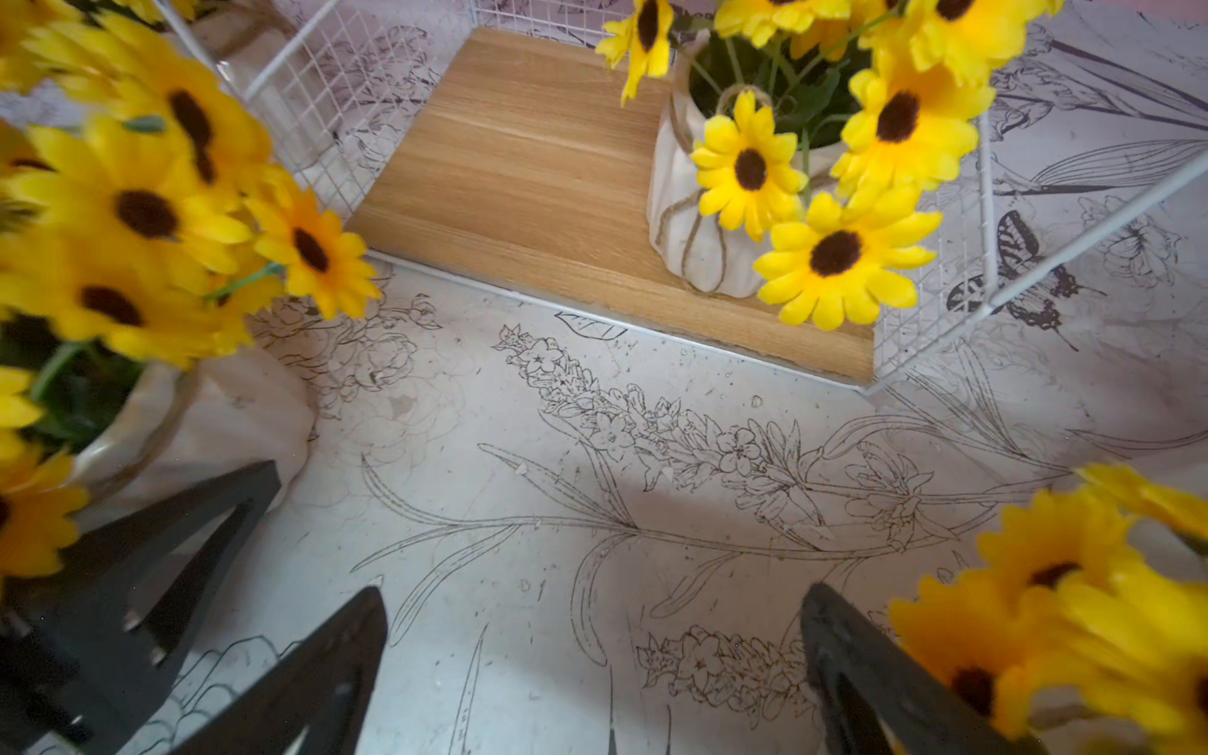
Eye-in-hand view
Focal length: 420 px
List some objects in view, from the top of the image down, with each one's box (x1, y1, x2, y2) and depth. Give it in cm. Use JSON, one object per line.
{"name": "yellow sunflower potted plant", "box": [597, 0, 1062, 330], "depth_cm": 13.6}
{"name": "wooden board", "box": [350, 28, 873, 383], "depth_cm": 26.2}

